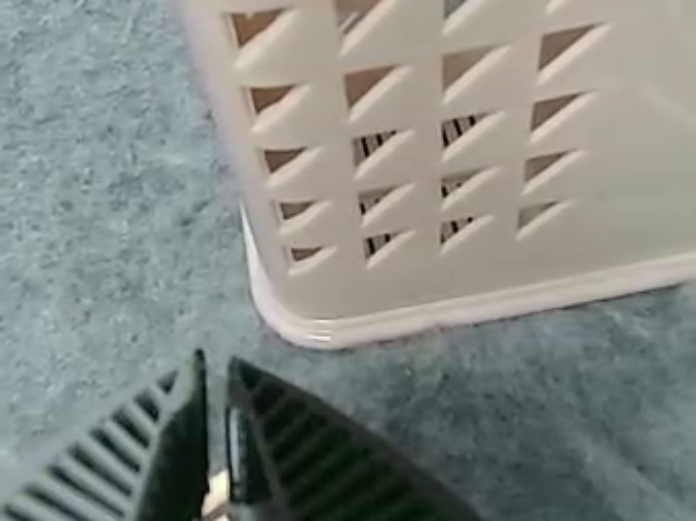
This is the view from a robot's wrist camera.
Subtracting the depth of point (534, 277) from that of point (136, 126) gives 44 mm.
Between point (625, 497) and point (198, 216), the object deeper in the scene is point (198, 216).
Measured point to point, point (198, 216) and point (534, 277) are 81 mm apart.
The nearer to the camera, of point (298, 249) and point (44, 23), is point (298, 249).
Point (74, 171) and point (136, 126) are 20 mm apart.
The distance between the lens and point (74, 171) is 234 mm.
